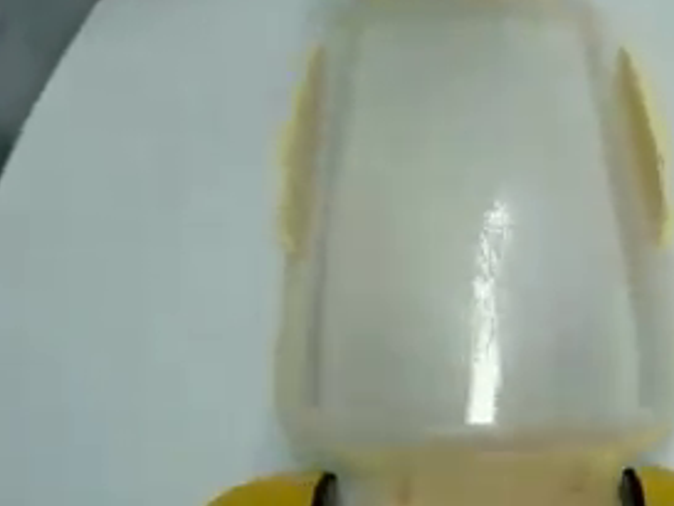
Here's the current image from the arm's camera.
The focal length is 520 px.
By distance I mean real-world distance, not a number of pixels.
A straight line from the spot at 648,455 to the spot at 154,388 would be 144 millimetres long.
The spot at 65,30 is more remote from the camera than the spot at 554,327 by 119 millimetres.
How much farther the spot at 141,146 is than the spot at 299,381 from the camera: 51 millimetres.
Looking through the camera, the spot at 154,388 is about 153 millimetres away.
